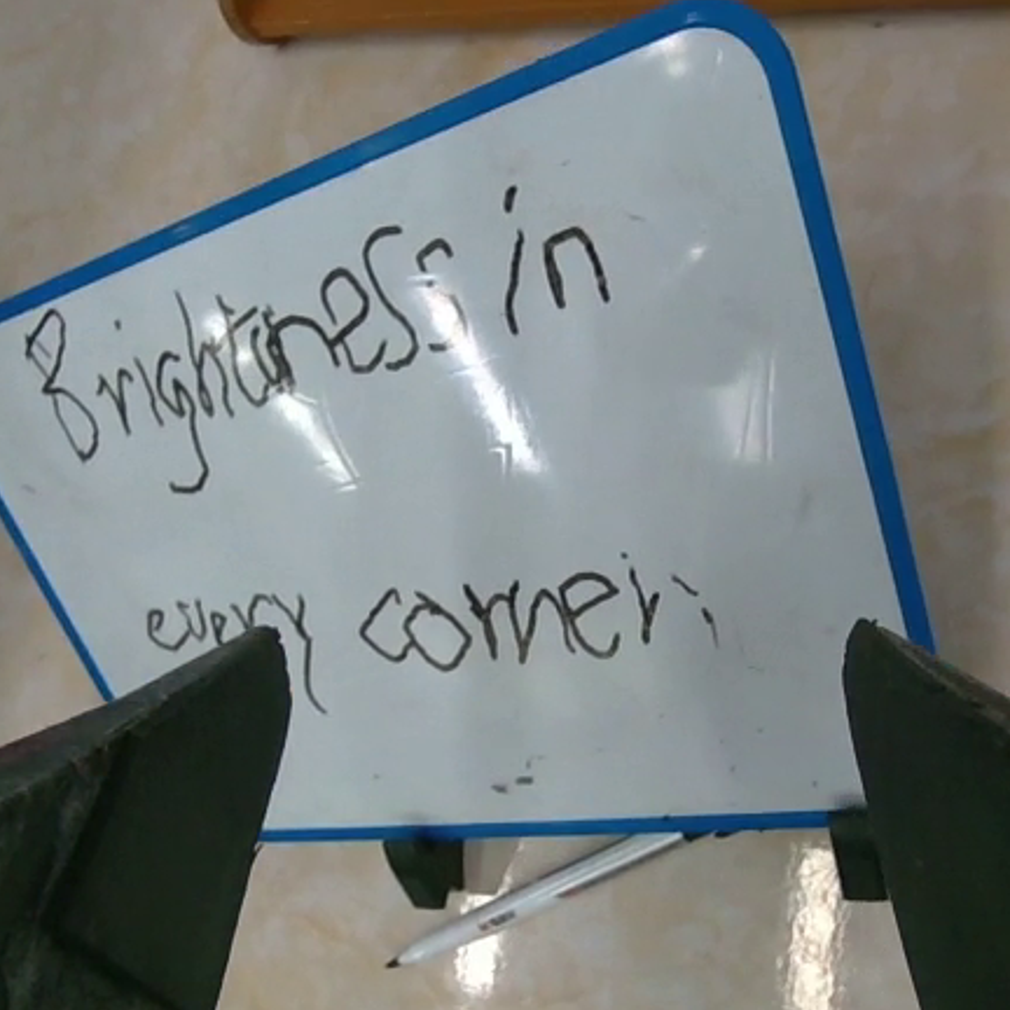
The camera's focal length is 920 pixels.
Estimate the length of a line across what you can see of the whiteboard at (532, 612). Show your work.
Physical size ≈ 23.3 cm
Edge pixels: (330, 156), (642, 859)
Apparent size = sqrt((642 - 330)^2 + (859 - 156)^2) = 769 px
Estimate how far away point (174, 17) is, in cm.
52.9
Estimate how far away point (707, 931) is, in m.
0.293
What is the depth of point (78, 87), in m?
0.557
